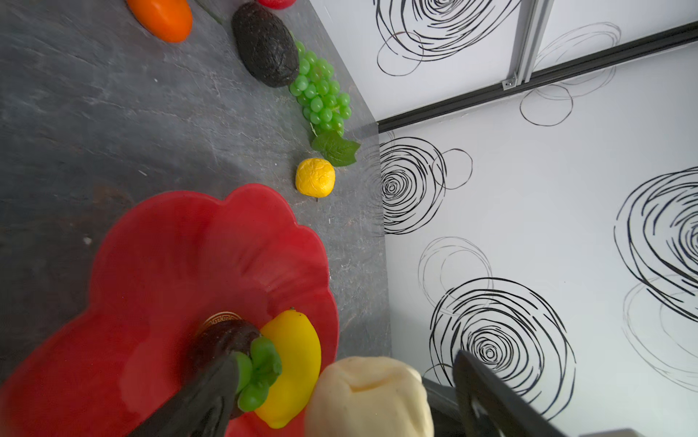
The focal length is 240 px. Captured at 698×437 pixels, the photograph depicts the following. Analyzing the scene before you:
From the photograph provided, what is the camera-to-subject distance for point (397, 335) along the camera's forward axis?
2.341ft

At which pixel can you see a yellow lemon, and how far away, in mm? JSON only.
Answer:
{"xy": [291, 367], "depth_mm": 210}

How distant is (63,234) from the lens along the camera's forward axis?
0.135 meters

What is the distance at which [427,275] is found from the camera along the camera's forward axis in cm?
71.4

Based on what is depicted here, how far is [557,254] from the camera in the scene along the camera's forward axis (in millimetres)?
603

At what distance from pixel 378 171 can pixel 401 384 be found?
68.8 cm

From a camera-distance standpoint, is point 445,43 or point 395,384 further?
point 445,43

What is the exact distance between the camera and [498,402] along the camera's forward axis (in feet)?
0.220

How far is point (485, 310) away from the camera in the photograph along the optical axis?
2.099 feet

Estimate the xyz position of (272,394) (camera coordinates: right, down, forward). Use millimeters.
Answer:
(-61, 130, 198)

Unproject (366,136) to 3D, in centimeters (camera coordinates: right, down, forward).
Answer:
(5.5, -22.3, 68.2)

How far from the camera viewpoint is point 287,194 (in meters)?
0.323

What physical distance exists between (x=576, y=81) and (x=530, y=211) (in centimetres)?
36.1

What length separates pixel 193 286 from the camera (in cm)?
19.5

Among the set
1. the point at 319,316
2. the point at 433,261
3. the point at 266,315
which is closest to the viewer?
the point at 266,315

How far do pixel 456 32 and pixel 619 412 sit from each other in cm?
85.2

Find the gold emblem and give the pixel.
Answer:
[221,317]

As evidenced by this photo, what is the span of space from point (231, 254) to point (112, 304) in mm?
103

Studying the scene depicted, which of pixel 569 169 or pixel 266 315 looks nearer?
pixel 266 315
